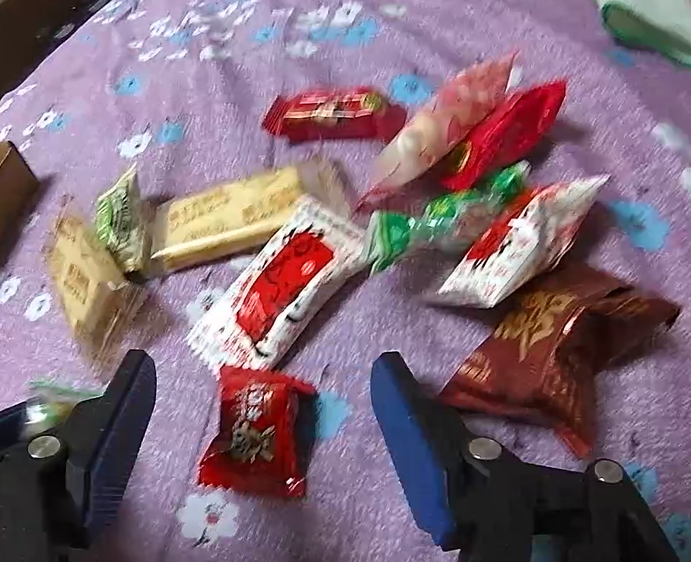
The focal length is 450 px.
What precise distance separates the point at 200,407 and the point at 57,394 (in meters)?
0.068

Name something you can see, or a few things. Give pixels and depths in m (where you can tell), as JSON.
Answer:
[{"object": "brown packet", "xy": [560, 345], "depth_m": 0.103}, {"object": "glove", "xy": [648, 9]}, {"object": "small red snack packet", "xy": [258, 432], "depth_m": 0.127}]

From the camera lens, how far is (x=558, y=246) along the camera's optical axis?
0.132 meters

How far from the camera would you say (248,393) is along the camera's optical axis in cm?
13.1

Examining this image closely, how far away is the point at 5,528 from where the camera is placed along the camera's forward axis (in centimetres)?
4.9

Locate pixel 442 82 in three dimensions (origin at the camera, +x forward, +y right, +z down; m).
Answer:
(0.212, 0.054, -0.100)

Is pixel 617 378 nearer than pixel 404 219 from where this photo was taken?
Yes

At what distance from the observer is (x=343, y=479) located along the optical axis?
12.4 centimetres

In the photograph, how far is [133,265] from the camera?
0.577 ft

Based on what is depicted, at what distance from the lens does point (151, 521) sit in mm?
125

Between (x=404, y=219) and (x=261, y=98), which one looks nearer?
(x=404, y=219)

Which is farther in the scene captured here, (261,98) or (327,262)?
(261,98)

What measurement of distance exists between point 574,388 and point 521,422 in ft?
0.088

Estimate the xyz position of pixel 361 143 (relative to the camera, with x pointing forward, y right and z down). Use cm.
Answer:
(20.2, 0.8, -6.3)

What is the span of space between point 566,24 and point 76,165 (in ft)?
1.113

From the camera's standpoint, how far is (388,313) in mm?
151

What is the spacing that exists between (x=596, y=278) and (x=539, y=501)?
0.250 feet

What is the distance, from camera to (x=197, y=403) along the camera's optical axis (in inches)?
5.83
